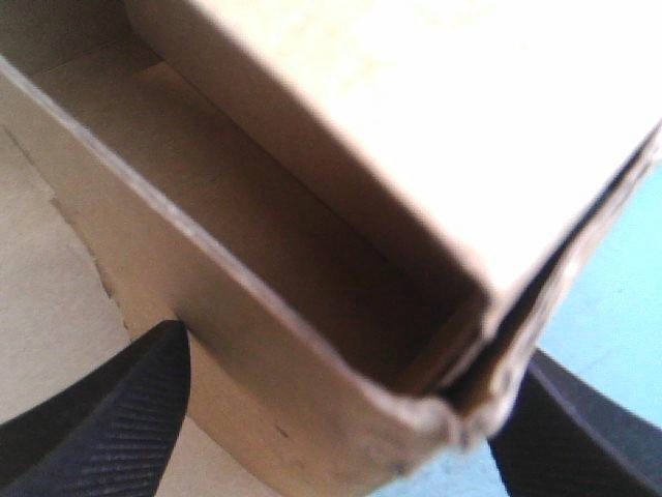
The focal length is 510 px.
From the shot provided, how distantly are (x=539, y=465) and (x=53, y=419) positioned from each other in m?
0.08

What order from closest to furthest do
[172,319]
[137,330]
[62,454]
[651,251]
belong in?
[62,454] < [172,319] < [137,330] < [651,251]

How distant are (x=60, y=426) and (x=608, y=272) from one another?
280 mm

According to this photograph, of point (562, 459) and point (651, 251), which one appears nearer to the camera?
point (562, 459)

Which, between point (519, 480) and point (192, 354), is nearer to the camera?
point (519, 480)

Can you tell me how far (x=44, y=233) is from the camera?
24.5 cm

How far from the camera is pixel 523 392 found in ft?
0.32

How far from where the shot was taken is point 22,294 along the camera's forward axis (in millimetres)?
228

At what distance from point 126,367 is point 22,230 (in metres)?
0.19

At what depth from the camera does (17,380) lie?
209 mm

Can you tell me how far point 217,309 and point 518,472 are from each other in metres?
0.07

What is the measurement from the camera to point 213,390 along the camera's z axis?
0.14 m

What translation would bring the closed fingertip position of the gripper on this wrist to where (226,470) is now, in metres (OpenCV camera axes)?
(-0.042, 0.064, 0.080)

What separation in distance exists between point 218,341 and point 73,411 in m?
0.03

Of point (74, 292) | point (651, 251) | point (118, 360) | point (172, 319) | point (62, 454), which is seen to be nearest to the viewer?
point (62, 454)

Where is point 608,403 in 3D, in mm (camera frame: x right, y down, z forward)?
(47, 30, 87)

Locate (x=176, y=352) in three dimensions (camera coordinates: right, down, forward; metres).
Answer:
(-0.033, 0.027, 0.109)

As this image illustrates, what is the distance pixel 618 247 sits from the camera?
28.9 centimetres

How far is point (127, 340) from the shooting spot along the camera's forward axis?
22.5cm

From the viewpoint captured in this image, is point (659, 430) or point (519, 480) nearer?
point (659, 430)

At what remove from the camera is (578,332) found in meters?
0.26

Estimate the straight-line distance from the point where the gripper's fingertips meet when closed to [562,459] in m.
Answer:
0.05

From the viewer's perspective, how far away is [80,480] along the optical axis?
0.07m

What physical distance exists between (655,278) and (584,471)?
0.25 metres

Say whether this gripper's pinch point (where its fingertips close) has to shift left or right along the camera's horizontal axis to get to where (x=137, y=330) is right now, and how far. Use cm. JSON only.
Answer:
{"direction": "left", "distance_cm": 7.2}

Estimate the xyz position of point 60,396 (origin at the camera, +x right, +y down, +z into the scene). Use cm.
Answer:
(-4.4, 2.8, 8.4)

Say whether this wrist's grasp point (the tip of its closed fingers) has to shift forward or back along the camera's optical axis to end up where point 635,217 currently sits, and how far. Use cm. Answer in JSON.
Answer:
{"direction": "forward", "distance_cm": 18.0}
